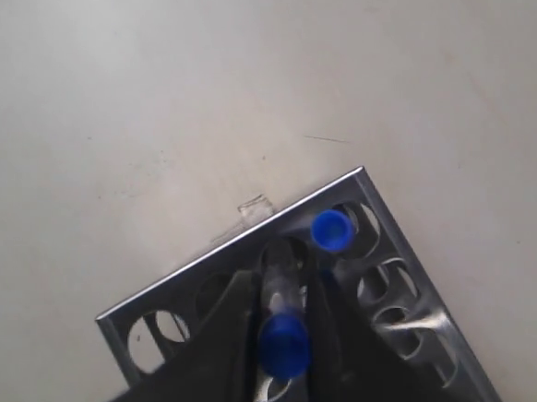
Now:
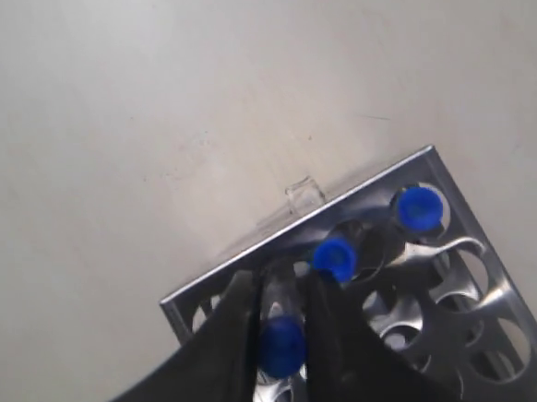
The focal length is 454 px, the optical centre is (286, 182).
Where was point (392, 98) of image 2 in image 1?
[342, 119]
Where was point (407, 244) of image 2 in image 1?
[338, 261]
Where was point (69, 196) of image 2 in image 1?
[23, 213]
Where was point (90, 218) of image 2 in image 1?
[43, 235]
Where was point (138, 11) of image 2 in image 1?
[96, 33]
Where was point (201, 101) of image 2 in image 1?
[157, 121]
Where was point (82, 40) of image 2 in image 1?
[40, 59]
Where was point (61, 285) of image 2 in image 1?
[12, 302]
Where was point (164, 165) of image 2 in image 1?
[119, 183]
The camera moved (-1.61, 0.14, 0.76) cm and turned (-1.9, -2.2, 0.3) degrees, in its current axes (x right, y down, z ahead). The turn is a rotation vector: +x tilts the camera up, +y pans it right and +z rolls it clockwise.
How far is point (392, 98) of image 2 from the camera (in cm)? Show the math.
In image 1: (342, 119)
Lens distortion: small
With the camera's turn undone = (342, 119) rotated by (1.9, 2.2, -0.3) degrees = (360, 103)
Disparity in x = 360 - 392 = -32 px
Pixels from centre = 360 - 286 = 74 px
Depth = (focal length * move right - pixels from centre * move ahead) / disparity = (454 * (-1.61) - 74 * 0.76) / (-32) = (-730.94 - 56.24) / (-32) = -787.18 / (-32) = 24.6 cm
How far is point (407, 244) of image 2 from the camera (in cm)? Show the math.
In image 1: (338, 261)
Lens distortion: small
With the camera's turn undone = (338, 261) rotated by (1.9, 2.2, -0.3) degrees = (356, 246)
Disparity in x = 356 - 407 = -51 px
Pixels from centre = 356 - 286 = 70 px
Depth = (focal length * move right - pixels from centre * move ahead) / disparity = (454 * (-1.61) - 70 * 0.76) / (-51) = (-730.94 - 53.2) / (-51) = -784.14 / (-51) = 15.4 cm
